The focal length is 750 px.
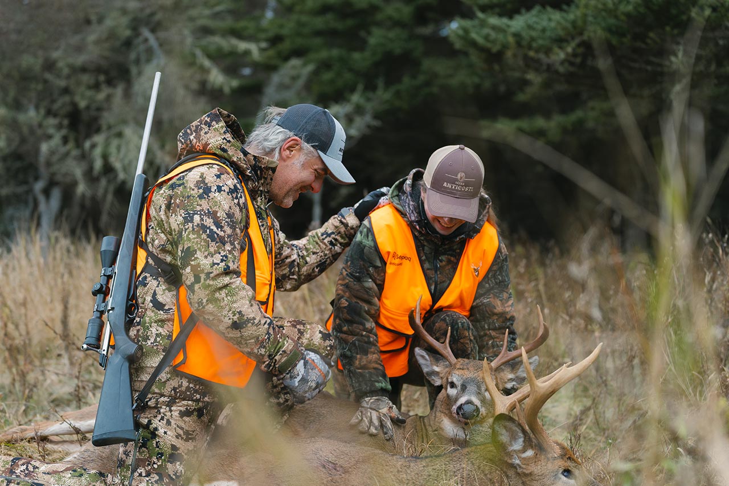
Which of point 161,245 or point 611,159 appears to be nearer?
point 161,245

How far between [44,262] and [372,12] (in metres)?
10.3

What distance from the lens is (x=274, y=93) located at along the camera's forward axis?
54.7 ft

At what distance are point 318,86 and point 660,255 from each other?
14.2 metres

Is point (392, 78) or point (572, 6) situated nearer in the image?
point (572, 6)

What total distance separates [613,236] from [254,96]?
1302cm

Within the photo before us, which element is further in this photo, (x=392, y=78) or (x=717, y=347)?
(x=392, y=78)

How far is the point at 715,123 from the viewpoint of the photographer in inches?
437

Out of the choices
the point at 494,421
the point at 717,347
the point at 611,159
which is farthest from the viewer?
the point at 611,159

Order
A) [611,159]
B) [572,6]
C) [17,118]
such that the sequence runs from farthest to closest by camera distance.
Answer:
[17,118] > [611,159] > [572,6]

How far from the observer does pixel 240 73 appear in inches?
711

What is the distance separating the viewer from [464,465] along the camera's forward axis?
136 inches

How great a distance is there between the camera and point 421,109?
1606cm

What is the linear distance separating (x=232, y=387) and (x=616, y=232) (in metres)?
9.17

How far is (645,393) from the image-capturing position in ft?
14.7

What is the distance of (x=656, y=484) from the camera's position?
2.78 meters

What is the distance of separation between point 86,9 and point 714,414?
52.4 ft

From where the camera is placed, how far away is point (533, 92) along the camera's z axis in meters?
9.88

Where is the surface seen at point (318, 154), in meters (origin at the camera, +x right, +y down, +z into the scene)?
(-0.24, -0.45, 3.81)

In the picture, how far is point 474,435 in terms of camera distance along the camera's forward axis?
12.3ft

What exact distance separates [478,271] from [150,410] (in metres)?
2.18

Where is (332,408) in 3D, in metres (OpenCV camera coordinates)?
(-0.19, 0.96, 4.38)

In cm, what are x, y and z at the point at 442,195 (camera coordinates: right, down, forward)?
(45, -27, 436)
